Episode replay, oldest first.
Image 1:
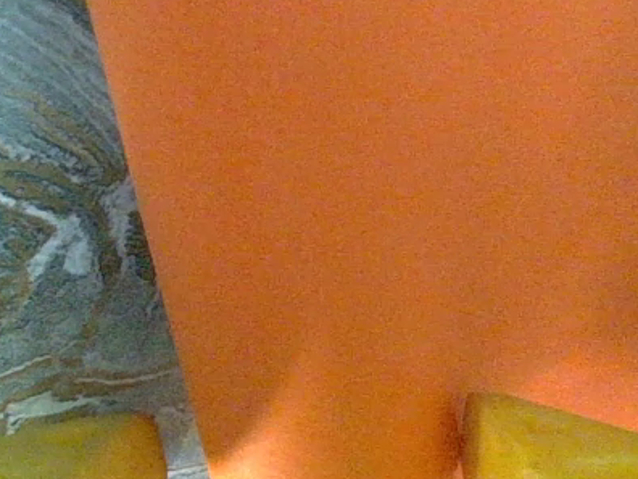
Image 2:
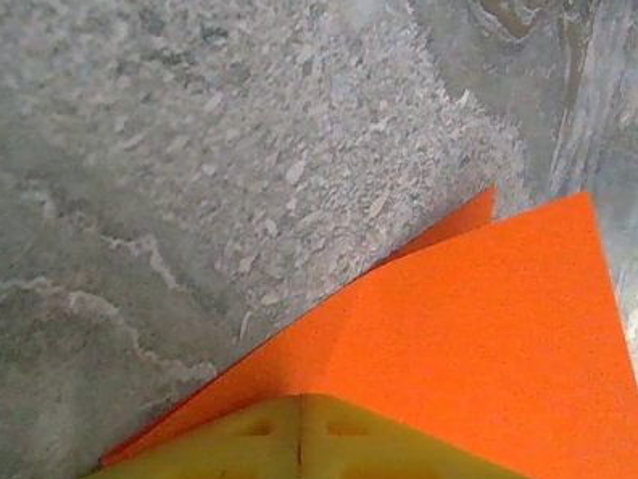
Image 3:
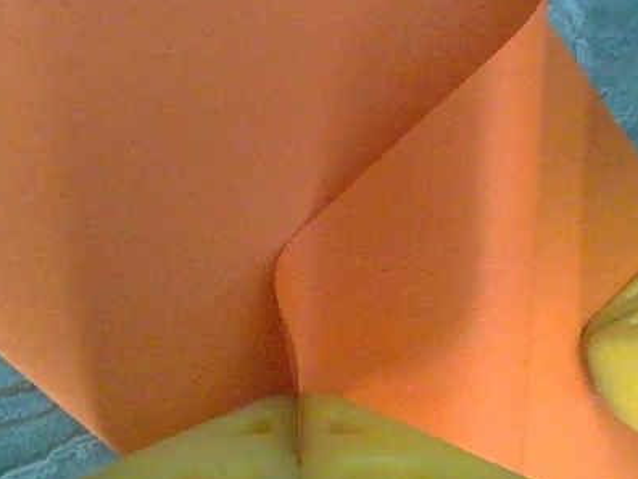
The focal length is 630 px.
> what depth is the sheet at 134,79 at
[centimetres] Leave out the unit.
8.3
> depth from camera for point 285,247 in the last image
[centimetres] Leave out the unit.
9.4
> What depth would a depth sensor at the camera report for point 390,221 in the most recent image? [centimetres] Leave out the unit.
10.0
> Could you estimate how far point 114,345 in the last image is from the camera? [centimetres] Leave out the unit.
8.5
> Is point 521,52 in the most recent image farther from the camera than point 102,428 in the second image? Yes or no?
Yes.
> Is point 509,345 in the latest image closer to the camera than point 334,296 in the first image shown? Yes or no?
No.
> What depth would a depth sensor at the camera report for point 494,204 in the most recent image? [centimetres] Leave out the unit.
10.6
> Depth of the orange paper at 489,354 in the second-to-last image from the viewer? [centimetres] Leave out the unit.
11.6
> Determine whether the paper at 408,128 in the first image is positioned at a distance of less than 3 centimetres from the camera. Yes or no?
No.
